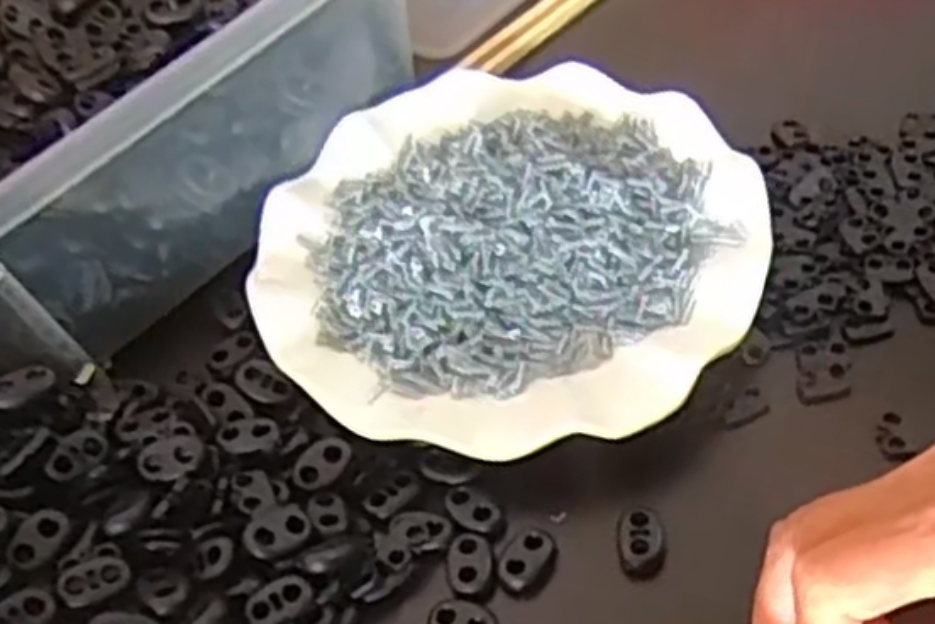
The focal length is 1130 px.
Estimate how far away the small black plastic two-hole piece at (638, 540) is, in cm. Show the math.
Endpoints: (641, 508), (641, 582)
Real size ≈ 2.4 cm
Size in pixels = 582 - 508 = 74 px
Depth = focal length * real size / size in pixels = 1130 * 2.4 / 74 = 36.6 cm
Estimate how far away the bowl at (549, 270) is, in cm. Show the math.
Endpoints: (252, 263), (770, 263)
Real size ≈ 18.9 cm
Size in pixels = 770 - 252 = 518 px
Depth = focal length * real size / size in pixels = 1130 * 18.9 / 518 = 41.2 cm
